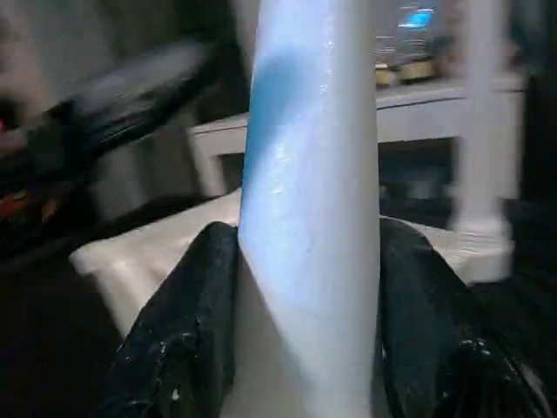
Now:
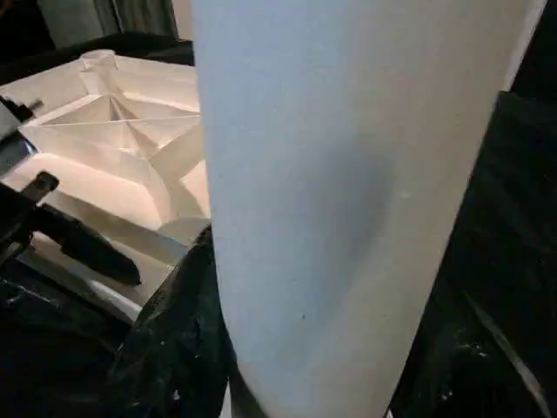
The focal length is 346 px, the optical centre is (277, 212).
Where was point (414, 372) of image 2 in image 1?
on the gripper
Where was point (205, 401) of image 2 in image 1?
on the gripper
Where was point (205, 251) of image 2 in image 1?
on the gripper
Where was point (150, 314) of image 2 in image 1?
on the gripper
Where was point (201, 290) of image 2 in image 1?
on the gripper
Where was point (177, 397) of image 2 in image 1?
on the gripper
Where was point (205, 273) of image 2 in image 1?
on the gripper
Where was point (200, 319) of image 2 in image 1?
on the gripper
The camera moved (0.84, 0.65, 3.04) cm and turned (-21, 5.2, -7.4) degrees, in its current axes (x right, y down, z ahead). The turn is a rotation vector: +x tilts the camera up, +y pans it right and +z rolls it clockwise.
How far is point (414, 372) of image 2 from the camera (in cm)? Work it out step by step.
In image 1: it moves with the camera, so can't triangulate
Estimated depth ≈ 6.9 cm
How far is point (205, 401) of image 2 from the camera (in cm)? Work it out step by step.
In image 1: it moves with the camera, so can't triangulate
Estimated depth ≈ 6.5 cm
